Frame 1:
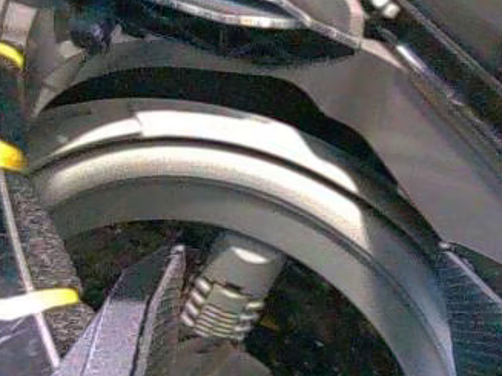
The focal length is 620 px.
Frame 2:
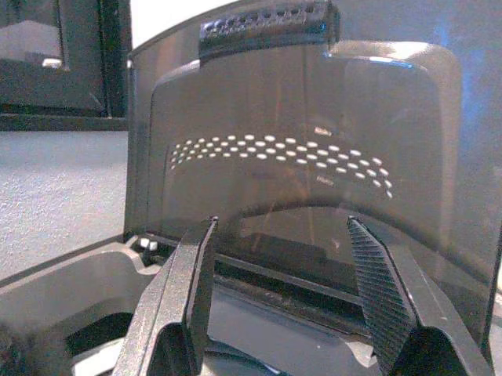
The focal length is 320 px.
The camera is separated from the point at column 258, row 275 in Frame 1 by 59.5 cm.
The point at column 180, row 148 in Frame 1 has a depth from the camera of 53.6 cm.
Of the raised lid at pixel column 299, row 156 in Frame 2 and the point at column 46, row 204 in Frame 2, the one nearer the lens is the raised lid at pixel column 299, row 156 in Frame 2.
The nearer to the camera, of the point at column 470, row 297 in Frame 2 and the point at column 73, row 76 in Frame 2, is the point at column 470, row 297 in Frame 2.
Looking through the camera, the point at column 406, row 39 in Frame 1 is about 49.0 cm away.
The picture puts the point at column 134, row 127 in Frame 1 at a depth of 51.5 cm.
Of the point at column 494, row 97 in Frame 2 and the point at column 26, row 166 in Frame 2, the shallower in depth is the point at column 494, row 97 in Frame 2.
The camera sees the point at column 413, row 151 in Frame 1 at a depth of 47.5 cm.
